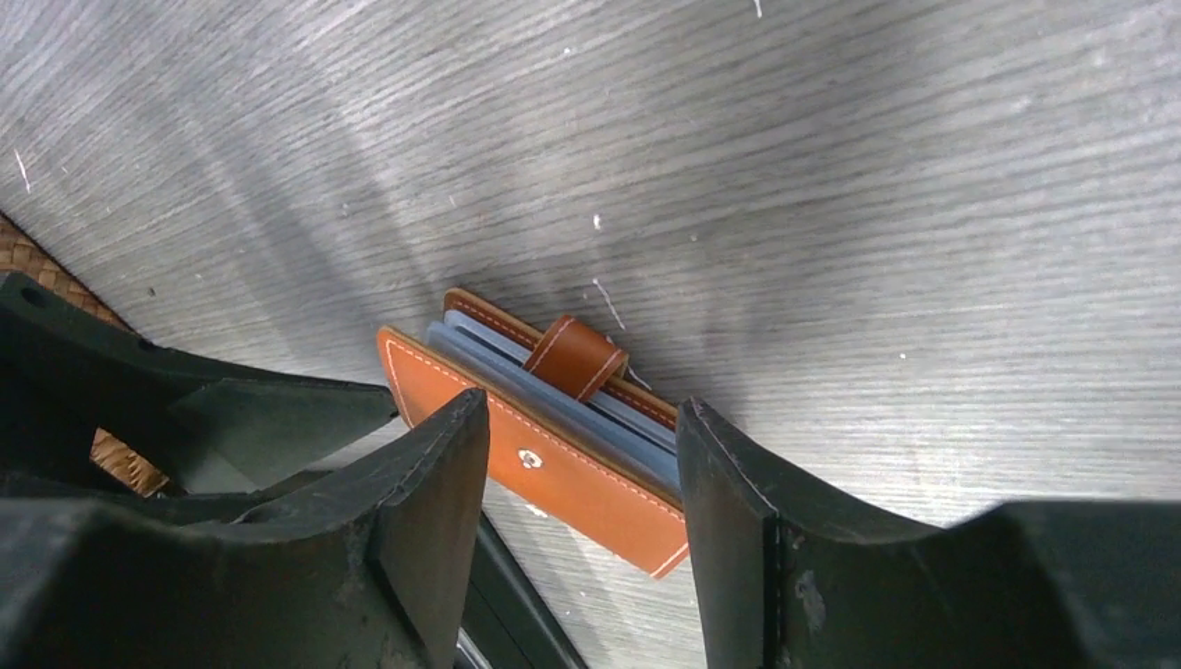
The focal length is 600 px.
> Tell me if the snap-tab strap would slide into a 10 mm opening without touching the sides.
no
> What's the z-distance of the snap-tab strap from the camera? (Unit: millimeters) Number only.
174
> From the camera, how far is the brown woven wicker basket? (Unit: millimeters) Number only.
318
